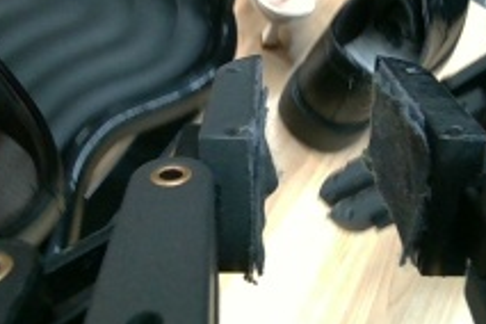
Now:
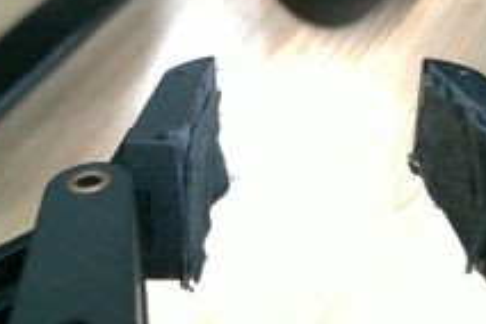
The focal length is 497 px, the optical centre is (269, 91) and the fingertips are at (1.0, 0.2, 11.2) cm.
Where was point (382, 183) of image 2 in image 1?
[377, 284]
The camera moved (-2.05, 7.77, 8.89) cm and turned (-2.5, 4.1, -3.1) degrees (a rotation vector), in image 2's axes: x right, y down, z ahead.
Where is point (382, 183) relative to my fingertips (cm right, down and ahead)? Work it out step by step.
In image 1: (377, 284)
Lens distortion: small
With the camera's turn undone = (377, 284) rotated by (2.5, -4.1, 3.1) degrees = (329, 262)
Shift in y = 262 − 183 = 79 px
Pixels from centre = 262 − 91 = 171 px
Depth = (focal length × move down − pixels from centre × move ahead) / shift = (497 × 7.77 − 171 × 8.89) / 79 = (3861.69 − 1520.19) / 79 = 2341.5 / 79 = 29.6 cm
Right of the camera = (x − centre x) × depth / focal length = (382 − 269) × 29.6 / 497 = 6.7 cm
Down from the camera = (y − centre y) × depth / focal length = (183 − 91) × 29.6 / 497 = 5.5 cm
From the fingertips = (right, down, depth) − fingertips = (6.7, 5.5, 29.6) − (1.0, 0.2, 11.2) = (5.7, 5.3, 18.4) cm
Would closing now pinch that exact spot? no
